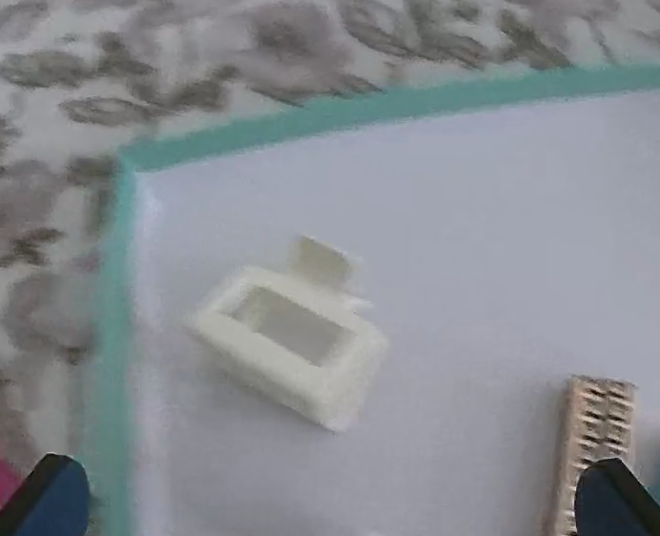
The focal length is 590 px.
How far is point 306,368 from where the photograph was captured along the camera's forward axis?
164 millimetres

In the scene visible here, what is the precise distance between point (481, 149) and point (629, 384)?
113 millimetres

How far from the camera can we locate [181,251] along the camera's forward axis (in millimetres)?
226

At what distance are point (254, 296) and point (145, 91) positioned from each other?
15.3 centimetres

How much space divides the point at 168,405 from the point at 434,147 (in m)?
0.144

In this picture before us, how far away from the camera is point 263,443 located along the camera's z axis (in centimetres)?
18.5

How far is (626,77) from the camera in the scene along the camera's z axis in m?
0.217

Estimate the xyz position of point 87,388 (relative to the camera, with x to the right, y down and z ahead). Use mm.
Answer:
(-91, 45, 205)

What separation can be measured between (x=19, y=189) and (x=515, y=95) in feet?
0.767

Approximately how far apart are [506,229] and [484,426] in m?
0.076

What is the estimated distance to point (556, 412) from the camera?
0.582 feet

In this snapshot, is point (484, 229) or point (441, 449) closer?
point (441, 449)

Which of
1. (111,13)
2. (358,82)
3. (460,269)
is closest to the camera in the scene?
(460,269)

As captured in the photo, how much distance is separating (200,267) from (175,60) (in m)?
0.132

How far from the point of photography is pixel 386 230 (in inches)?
8.61

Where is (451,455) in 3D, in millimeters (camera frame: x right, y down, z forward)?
(38, 59, 176)

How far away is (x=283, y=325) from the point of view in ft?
0.617

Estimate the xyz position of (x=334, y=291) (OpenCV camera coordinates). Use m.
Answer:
(0.001, 0.007, 0.179)

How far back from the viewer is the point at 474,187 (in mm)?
223

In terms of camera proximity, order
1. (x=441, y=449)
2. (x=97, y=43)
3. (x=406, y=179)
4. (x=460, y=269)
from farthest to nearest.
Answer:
(x=97, y=43), (x=406, y=179), (x=460, y=269), (x=441, y=449)

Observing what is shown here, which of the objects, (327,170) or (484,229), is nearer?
(484,229)

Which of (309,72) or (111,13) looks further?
(111,13)

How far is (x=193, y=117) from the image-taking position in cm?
26.7
